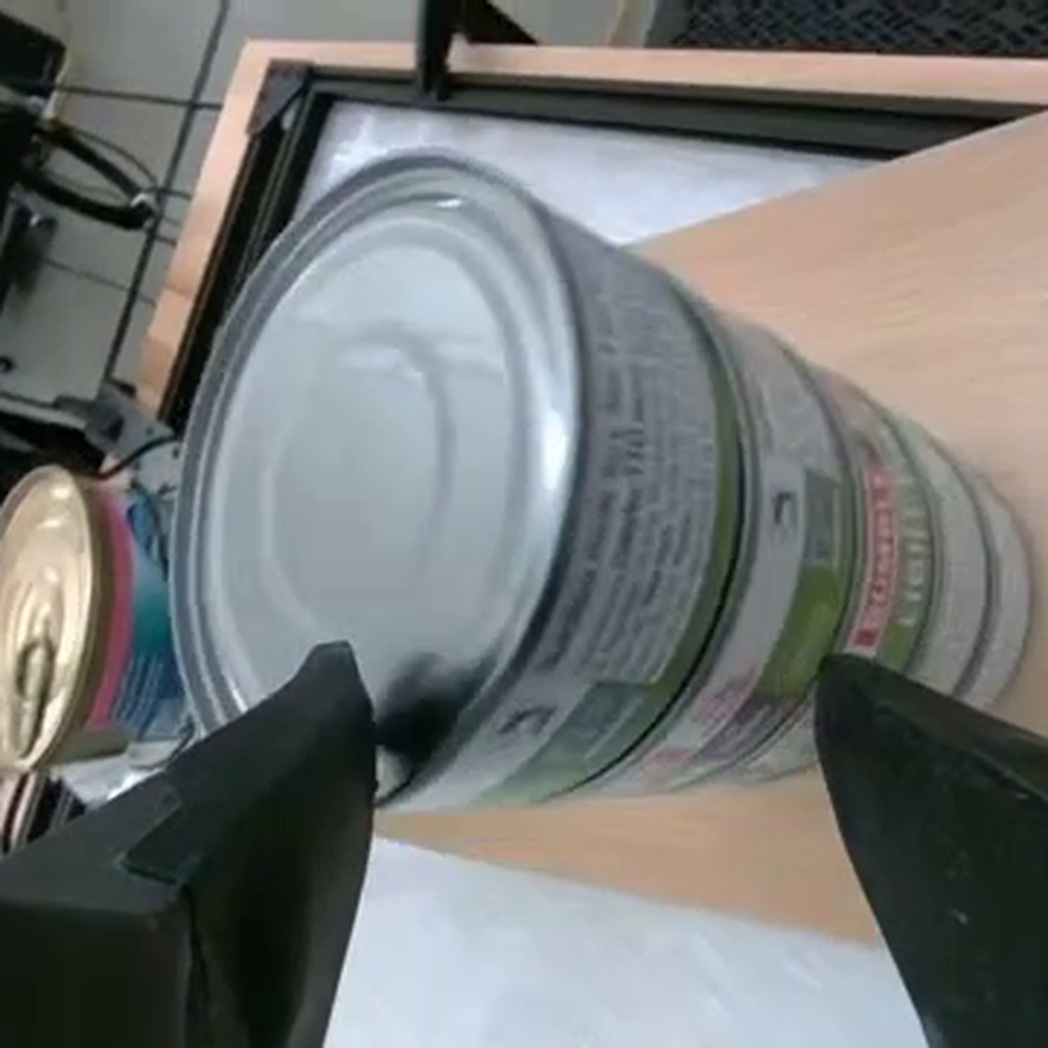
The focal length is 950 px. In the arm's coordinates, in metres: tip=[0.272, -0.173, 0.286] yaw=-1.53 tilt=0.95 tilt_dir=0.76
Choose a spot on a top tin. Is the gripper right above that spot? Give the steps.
Top tin: at (376, 490)
Going straight down, the gripper lands at: (609, 688)
Gap right in the image ≈ -0.022 m
Gap up in the image ≈ 0.025 m
Image right, in the arm's axes = (cos(yaw), sin(yaw)) = (cos(-1.53), sin(-1.53)) = (0.041, -0.999)
Image up, in the arm's axes = (-sin(yaw), cos(yaw)) = (0.999, 0.041)
Move = gap right * image right + gap up * image up = -0.022 * (0.041, -0.999) + 0.025 * (0.999, 0.041) = (0.024, 0.023) m
New position = tip + move = (0.272, -0.173) + (0.024, 0.023) = (0.296, -0.150) m
Distance to move = sqrt(0.024^2 + 0.023^2) = 0.033 m
Lined up (within 0.02 m)? 0.033 >= 0.02, so no
